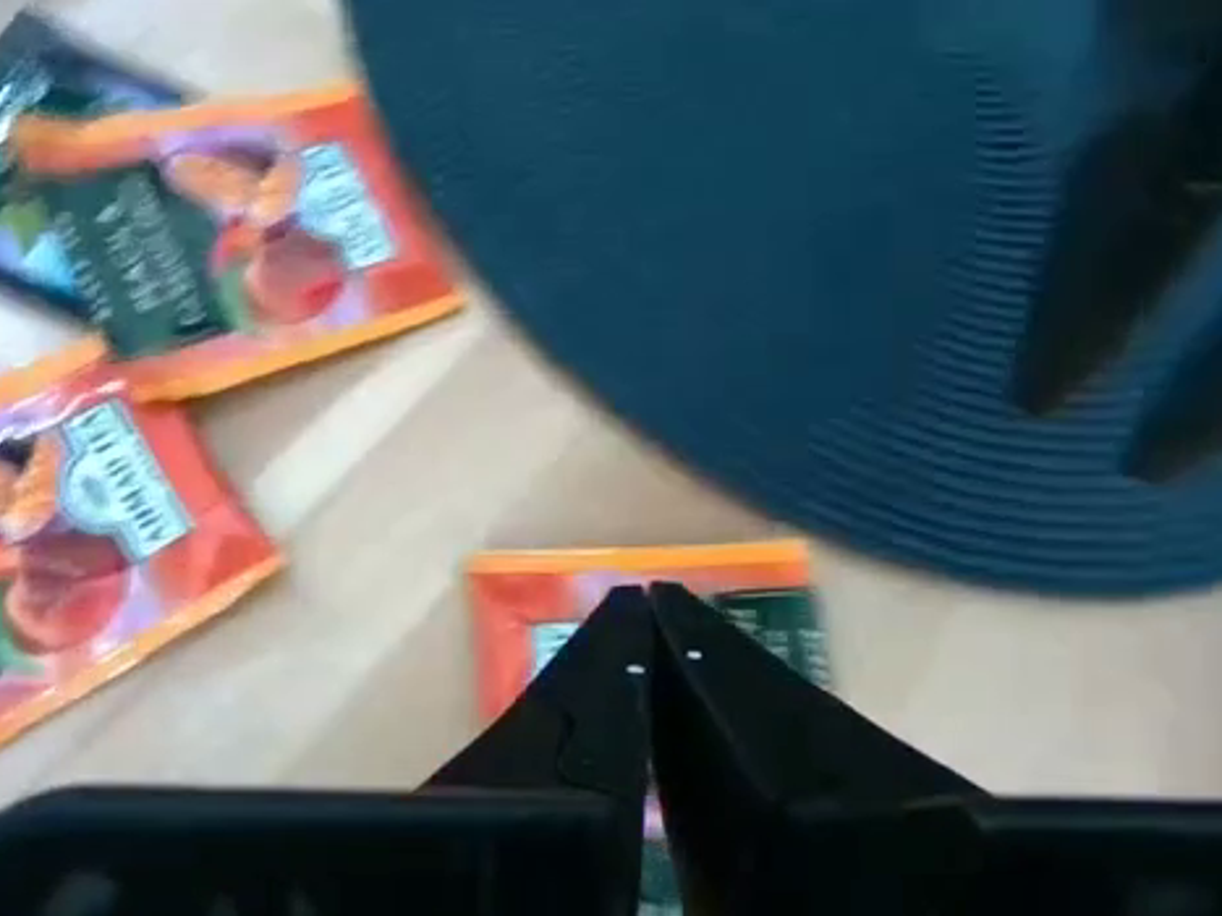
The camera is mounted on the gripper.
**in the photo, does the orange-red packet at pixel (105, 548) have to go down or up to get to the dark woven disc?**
Up.

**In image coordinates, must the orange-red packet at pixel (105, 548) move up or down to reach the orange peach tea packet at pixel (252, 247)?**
Up.

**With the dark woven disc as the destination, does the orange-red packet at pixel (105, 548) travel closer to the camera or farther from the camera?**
Farther.

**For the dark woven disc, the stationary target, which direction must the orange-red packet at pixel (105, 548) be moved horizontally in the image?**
Right.

